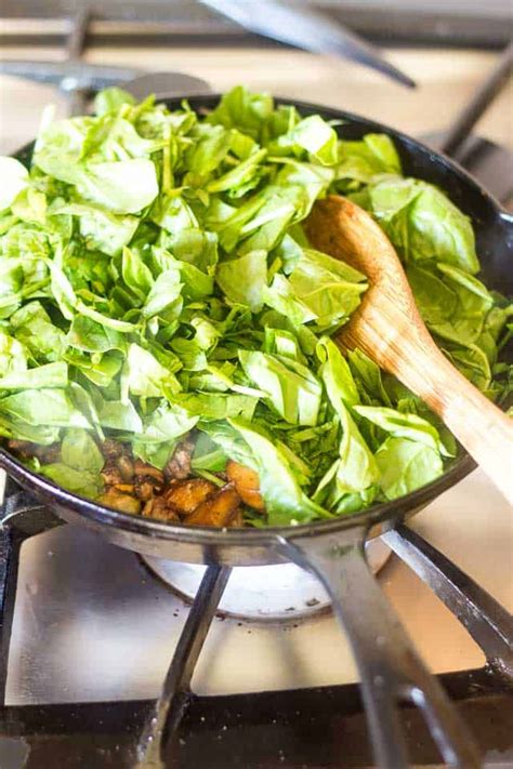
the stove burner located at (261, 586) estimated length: 12.5 centimeters
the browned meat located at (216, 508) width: 1.8 centimeters
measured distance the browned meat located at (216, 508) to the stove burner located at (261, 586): 6.7 centimeters
